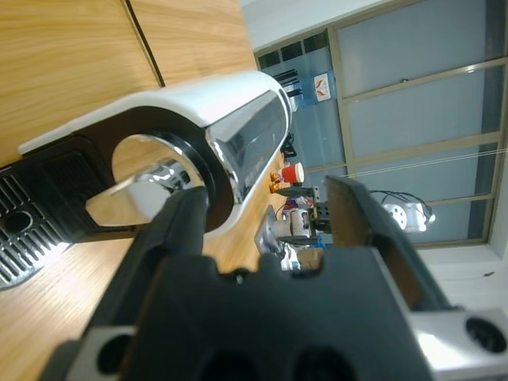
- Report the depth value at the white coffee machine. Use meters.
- I'd estimate 0.136 m.
